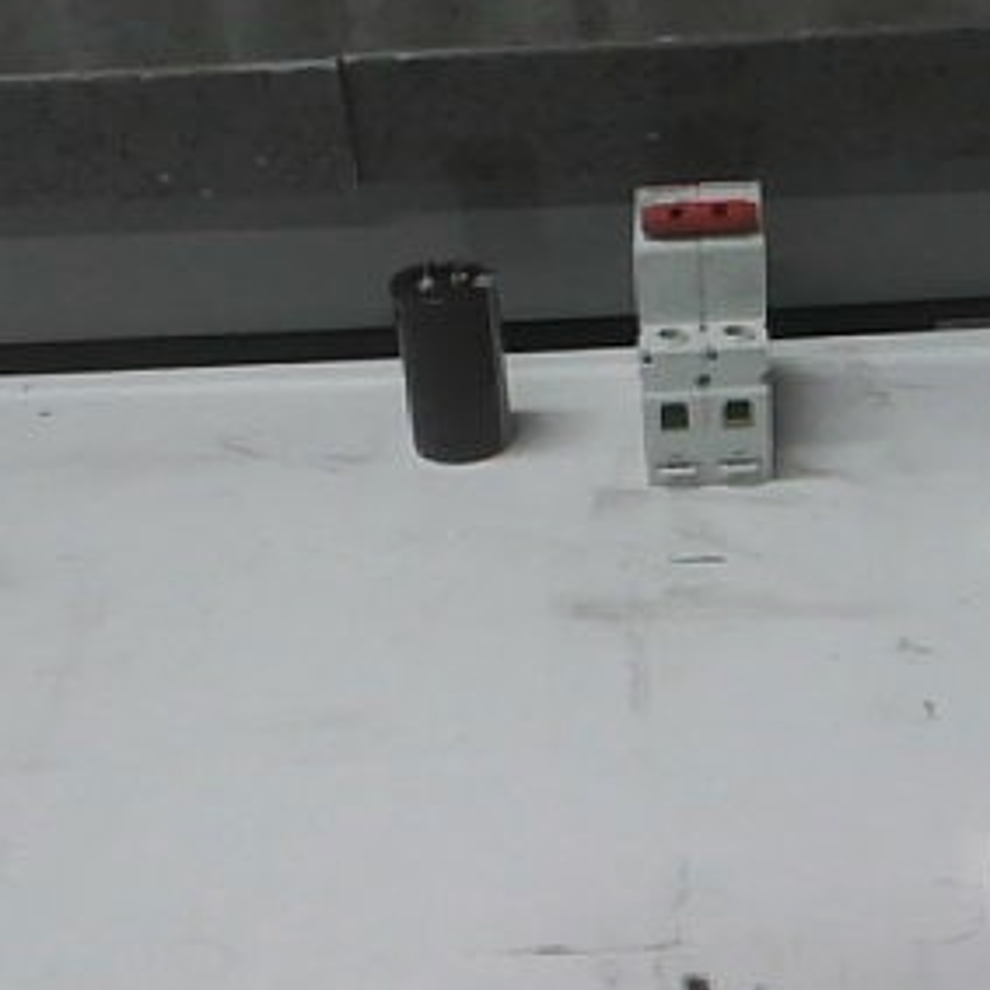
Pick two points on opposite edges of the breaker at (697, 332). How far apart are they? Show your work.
Real size: about 3.5 cm
Edges: (639, 335), (768, 330)
Size in pixels = sqrt((768 - 639)^2 + (335 - 330)^2) = 129 px
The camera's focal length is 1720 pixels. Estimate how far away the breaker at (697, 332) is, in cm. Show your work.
Depth = focal length * real size / size in pixels = 1720 * 3.5 / 129 = 46.7 cm
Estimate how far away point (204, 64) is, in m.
0.51
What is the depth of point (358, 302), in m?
0.57
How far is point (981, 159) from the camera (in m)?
0.54
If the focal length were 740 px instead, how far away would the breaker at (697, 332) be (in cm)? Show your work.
Depth = focal length * real size / size in pixels = 740 * 3.5 / 129 = 20.1 cm
